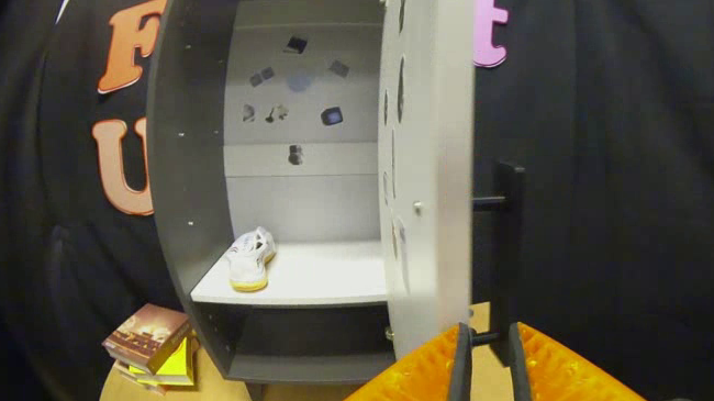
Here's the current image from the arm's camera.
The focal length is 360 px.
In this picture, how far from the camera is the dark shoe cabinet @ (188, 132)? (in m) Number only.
0.550

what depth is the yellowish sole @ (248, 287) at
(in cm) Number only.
51.5

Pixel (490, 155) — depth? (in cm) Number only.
101.7

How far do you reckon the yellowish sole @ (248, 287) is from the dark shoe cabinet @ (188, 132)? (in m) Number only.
0.291

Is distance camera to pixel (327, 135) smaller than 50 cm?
no

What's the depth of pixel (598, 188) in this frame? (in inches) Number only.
37.2

